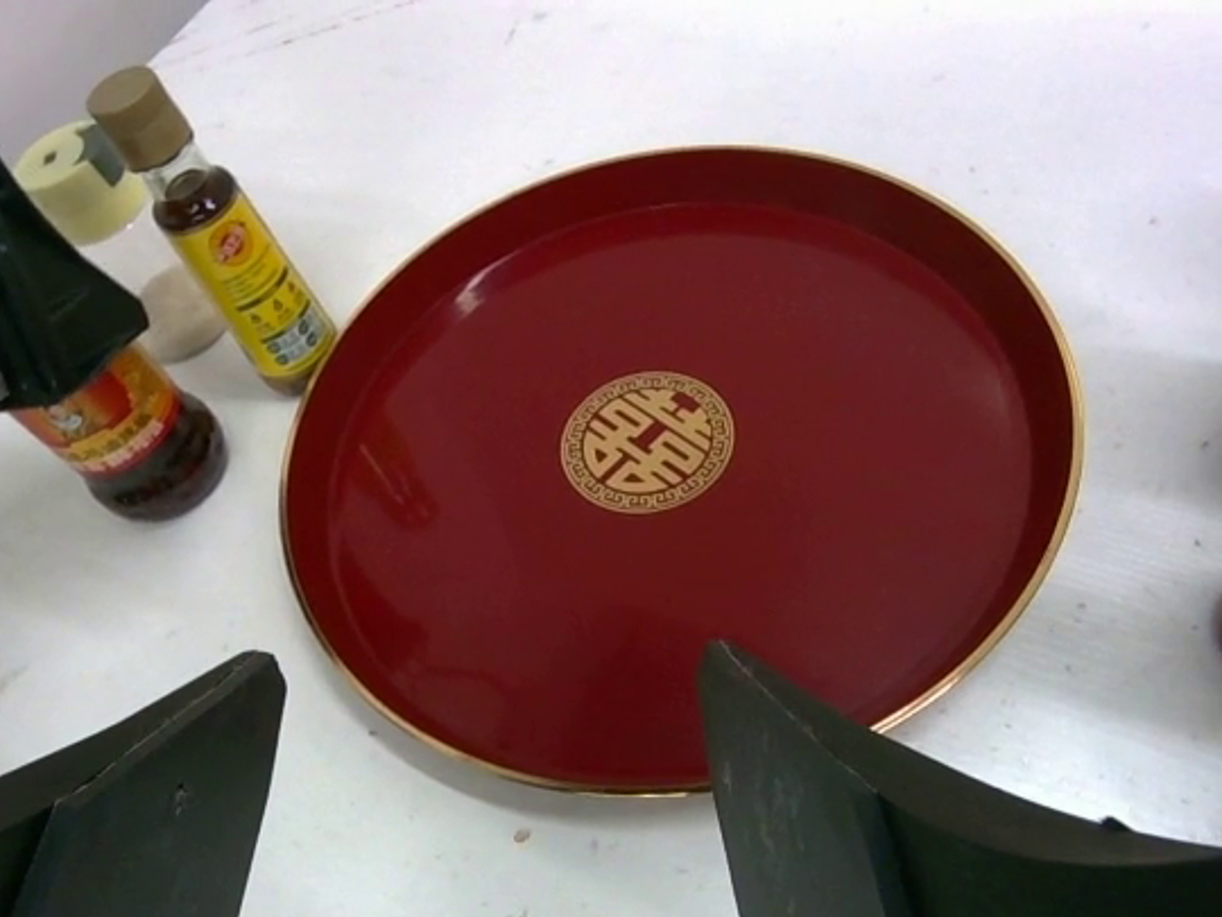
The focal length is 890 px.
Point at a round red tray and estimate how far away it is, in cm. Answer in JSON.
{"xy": [686, 397], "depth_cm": 36.9}
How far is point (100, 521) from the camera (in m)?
0.43
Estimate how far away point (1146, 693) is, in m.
0.27
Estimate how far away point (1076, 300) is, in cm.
34.9
